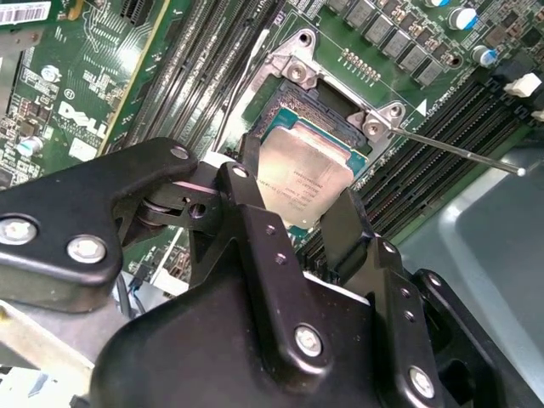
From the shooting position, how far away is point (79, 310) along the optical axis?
60 millimetres

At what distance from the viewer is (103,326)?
0.06m

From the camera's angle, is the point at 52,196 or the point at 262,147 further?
the point at 262,147

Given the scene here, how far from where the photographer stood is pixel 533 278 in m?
0.14

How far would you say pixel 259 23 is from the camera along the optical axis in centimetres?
14.6

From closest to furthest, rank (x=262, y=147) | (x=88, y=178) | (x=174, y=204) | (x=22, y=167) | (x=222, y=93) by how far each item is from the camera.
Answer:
(x=88, y=178)
(x=174, y=204)
(x=262, y=147)
(x=222, y=93)
(x=22, y=167)

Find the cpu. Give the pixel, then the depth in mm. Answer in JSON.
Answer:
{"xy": [302, 170], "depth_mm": 146}

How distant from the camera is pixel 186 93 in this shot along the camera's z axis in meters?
0.16

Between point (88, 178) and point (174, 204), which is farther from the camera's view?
point (174, 204)

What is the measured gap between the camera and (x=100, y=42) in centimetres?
15.5

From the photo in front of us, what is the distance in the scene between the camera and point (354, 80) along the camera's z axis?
0.16 metres

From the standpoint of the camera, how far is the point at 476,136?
16.6 centimetres

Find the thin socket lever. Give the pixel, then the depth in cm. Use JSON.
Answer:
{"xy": [459, 152], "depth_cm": 12.3}

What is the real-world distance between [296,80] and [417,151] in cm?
7.5

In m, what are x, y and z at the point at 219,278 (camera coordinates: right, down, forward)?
(-0.011, 0.017, 0.075)

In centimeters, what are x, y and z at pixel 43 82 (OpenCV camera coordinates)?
(-11.3, -6.0, 16.6)

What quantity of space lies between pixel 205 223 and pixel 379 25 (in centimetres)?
11.0

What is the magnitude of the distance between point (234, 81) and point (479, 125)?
0.12 metres

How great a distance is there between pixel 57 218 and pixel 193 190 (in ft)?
0.14
